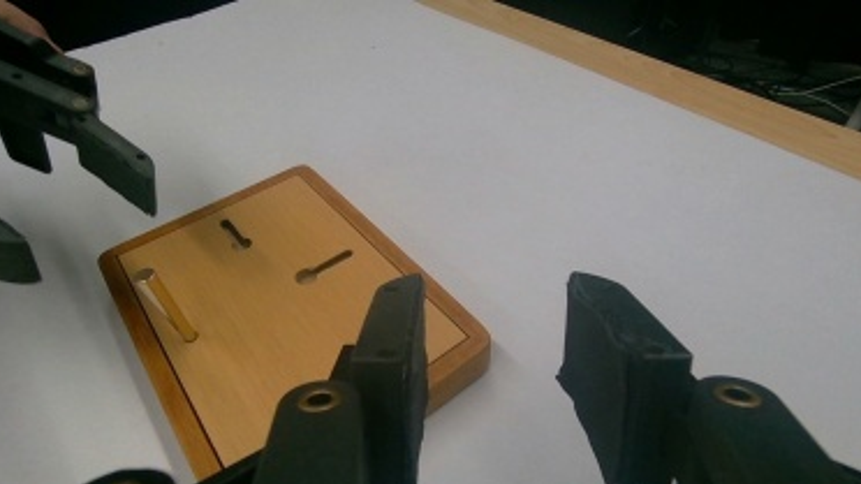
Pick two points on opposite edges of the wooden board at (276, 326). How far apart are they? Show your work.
Real size ≈ 12.1 cm
Edge pixels: (153, 382), (415, 265)
Apparent size = √((415 − 153)² + (382 − 265)²) = 287 px
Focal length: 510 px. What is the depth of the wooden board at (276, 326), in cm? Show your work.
Depth = focal length × real size / apparent size = 510 × 12.1 / 287 = 21.5 cm
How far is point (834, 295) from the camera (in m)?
0.251
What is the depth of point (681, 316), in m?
0.244
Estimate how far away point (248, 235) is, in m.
0.260
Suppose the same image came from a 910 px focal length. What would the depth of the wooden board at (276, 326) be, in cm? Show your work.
Depth = focal length × real size / apparent size = 910 × 12.1 / 287 = 38.4 cm
